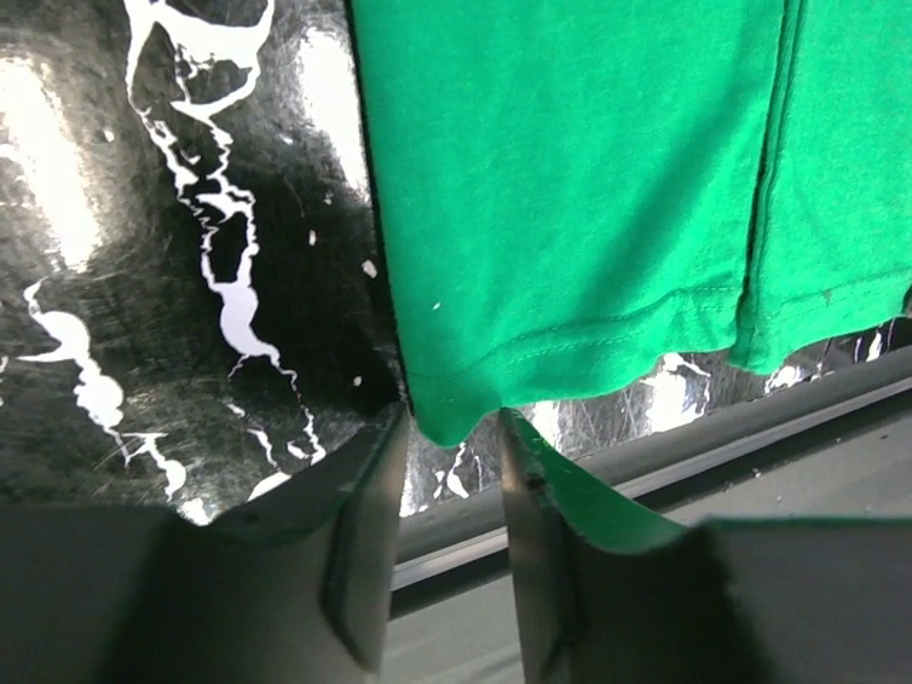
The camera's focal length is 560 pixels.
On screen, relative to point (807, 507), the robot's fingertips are higher.
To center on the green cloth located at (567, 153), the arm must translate right.
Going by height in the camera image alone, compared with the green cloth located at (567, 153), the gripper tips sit lower.
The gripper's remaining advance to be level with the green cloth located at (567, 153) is 4 centimeters.
